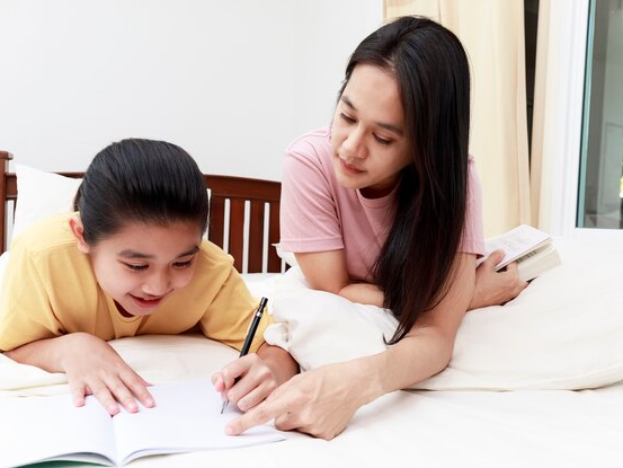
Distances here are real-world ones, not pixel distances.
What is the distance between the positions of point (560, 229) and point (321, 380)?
124cm

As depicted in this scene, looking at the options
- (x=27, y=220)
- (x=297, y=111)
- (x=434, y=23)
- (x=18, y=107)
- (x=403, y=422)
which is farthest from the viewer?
(x=297, y=111)

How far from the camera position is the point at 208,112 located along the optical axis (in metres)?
2.47

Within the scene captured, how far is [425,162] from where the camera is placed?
863 mm

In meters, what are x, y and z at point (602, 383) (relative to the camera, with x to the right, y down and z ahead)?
(0.42, 0.22, 0.82)

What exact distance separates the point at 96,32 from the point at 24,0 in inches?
10.6

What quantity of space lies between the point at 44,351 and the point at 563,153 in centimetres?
144

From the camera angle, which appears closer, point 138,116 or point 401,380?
point 401,380

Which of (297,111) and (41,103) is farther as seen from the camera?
(297,111)

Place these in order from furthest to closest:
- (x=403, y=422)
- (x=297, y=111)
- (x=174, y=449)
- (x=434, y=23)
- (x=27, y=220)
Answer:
(x=297, y=111)
(x=27, y=220)
(x=434, y=23)
(x=403, y=422)
(x=174, y=449)

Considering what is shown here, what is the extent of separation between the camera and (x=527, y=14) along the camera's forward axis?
173 cm

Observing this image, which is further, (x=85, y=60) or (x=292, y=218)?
(x=85, y=60)

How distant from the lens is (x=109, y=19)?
7.42 feet

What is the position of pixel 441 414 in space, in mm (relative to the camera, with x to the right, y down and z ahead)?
(162, 226, 713)

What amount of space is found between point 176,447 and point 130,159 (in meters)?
0.44

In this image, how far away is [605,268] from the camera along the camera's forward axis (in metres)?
1.00

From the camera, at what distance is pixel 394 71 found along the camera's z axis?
849 mm

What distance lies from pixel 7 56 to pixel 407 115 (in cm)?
186

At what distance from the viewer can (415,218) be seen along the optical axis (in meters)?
0.91

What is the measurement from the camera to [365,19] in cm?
231

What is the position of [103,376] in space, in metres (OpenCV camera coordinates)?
(-0.26, 0.18, 0.71)

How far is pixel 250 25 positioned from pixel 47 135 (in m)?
1.01

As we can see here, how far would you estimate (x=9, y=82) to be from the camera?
2.11 metres
